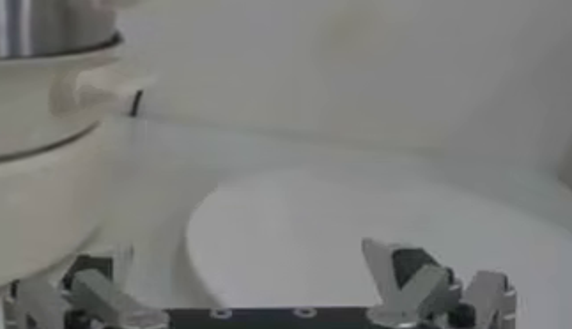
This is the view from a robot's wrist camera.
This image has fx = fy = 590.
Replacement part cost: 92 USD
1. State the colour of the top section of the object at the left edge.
The top section is a shiny metallic silver.
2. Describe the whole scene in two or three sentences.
A large, round, flat white object like a plate lies on a pale surface in front of a plain light wall. On the left is part of a cream-coloured appliance or stacked container with a shiny metallic section at the top. Parts of a gripper in grey and black show along the bottom edge.
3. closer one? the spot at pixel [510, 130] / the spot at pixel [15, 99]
spot at pixel [15, 99]
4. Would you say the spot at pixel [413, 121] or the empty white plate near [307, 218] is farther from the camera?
spot at pixel [413, 121]
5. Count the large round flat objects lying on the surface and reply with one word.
One
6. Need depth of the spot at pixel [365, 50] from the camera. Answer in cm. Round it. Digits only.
73
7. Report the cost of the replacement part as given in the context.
The replacement part costs 92 USD.
